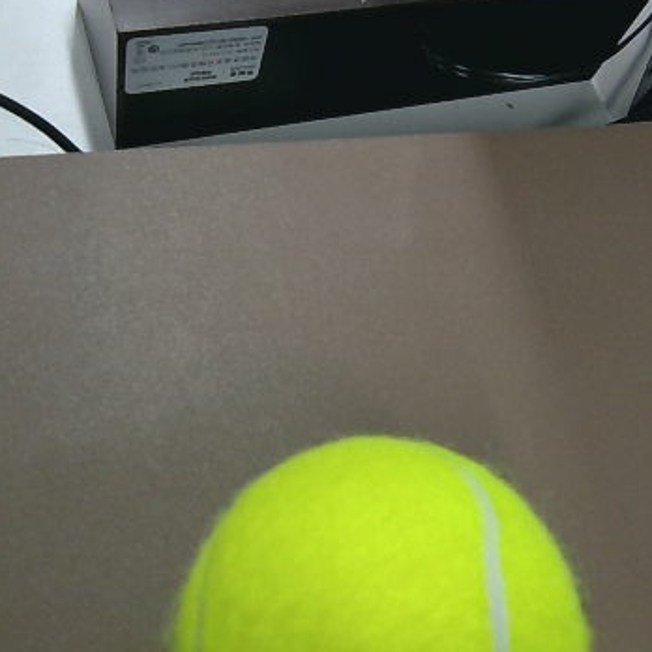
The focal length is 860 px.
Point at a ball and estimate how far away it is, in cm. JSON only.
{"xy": [379, 557], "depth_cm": 13.0}
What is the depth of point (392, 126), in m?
0.38
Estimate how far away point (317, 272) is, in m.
0.22
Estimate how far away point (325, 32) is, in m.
0.32
